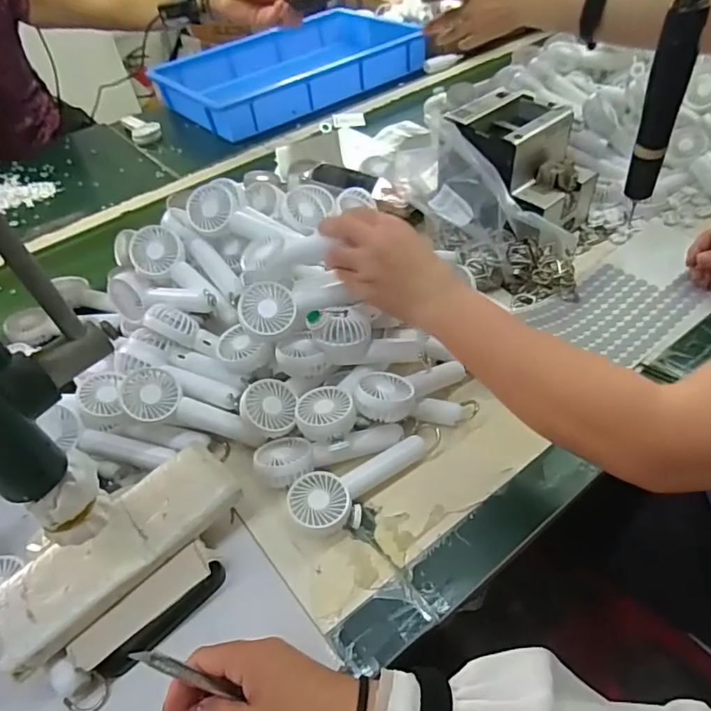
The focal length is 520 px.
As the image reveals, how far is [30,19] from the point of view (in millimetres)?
1056

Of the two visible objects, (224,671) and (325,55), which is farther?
(325,55)

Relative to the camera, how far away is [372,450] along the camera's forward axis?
516mm

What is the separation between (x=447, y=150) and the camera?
0.717m

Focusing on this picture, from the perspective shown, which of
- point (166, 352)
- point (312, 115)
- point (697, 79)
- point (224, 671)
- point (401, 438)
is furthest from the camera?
point (312, 115)

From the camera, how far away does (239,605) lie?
1.442 ft

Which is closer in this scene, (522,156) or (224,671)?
(224,671)

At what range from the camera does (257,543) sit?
1.558ft

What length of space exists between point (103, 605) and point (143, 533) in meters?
0.061

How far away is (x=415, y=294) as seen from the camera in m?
0.467

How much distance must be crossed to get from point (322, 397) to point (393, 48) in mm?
1003

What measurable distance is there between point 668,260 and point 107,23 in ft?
3.543

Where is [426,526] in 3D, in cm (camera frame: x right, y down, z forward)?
(6.6, 16.0, 46.8)

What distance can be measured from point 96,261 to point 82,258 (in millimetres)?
24

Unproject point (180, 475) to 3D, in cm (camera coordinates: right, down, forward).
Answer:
(-15.9, 11.1, 47.8)

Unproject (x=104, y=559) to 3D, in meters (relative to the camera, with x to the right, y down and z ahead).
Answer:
(-0.209, 0.171, 0.433)

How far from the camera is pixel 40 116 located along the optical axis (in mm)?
1233

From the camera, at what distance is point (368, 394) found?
1.621ft

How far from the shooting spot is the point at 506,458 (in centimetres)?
50.6

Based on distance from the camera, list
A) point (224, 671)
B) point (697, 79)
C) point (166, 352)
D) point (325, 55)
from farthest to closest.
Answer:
point (325, 55) > point (697, 79) > point (166, 352) > point (224, 671)

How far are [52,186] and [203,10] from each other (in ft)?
1.426

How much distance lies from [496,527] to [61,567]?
1.224ft

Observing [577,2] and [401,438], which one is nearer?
[401,438]
